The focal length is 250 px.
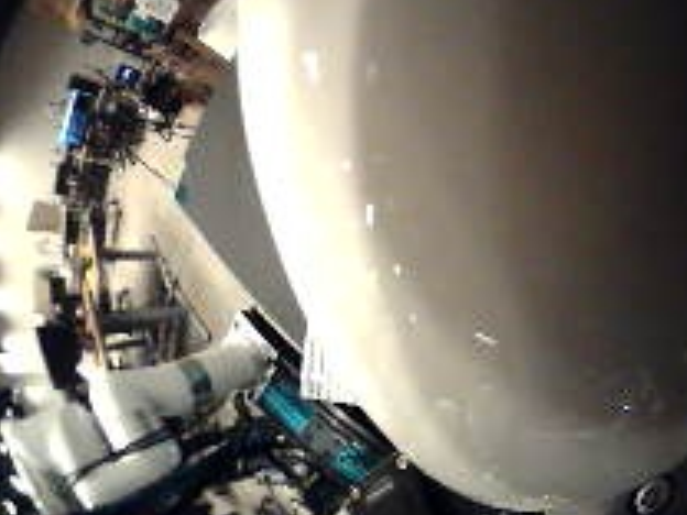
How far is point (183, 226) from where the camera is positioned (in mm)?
1896

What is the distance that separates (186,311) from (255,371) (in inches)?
68.71

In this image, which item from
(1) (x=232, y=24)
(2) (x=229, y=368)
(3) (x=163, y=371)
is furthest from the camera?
(1) (x=232, y=24)

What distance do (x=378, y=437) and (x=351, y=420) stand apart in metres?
0.06

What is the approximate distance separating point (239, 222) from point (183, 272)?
6.049 ft

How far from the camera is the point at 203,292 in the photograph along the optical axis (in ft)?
5.67

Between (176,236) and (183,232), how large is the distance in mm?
125

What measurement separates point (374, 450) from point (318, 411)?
128mm

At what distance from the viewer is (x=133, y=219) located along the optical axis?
102.45 inches

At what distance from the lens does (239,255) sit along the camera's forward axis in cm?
43.0

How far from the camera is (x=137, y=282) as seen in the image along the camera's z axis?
2.43 meters

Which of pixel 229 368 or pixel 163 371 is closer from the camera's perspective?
pixel 163 371

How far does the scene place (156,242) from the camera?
216.9cm

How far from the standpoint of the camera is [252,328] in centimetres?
49.6

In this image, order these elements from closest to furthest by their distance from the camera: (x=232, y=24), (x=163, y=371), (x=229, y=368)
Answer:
(x=163, y=371)
(x=229, y=368)
(x=232, y=24)

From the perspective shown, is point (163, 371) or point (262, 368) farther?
point (262, 368)

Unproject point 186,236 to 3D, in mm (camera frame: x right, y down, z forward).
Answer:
(-1276, -144, 1858)

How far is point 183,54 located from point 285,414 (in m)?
1.49

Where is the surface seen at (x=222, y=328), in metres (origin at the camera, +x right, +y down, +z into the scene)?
(-0.821, 0.497, 1.623)

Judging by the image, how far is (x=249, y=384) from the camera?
1.523 ft

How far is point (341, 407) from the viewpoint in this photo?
42.8 centimetres

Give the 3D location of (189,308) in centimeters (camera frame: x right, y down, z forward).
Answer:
(-118.0, 41.7, 177.4)

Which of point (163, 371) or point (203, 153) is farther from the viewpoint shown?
point (203, 153)
